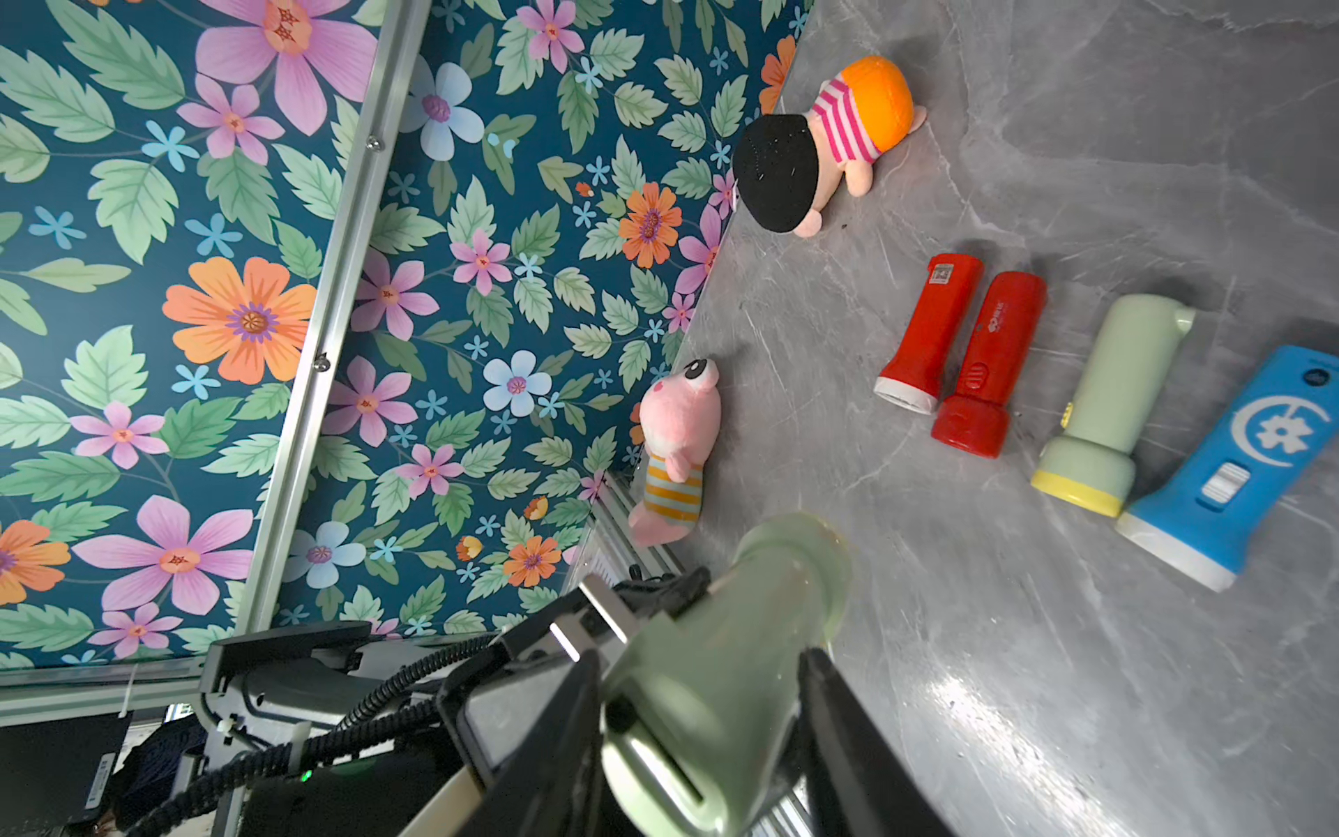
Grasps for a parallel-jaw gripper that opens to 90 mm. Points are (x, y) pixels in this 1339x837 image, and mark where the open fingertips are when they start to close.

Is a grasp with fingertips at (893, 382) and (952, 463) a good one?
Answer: No

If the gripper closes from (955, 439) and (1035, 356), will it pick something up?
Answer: No

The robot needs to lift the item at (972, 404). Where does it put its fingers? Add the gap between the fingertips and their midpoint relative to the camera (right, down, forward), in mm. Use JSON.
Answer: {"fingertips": [[944, 368], [1057, 398]], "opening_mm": 75, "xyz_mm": [218, -17, 336]}

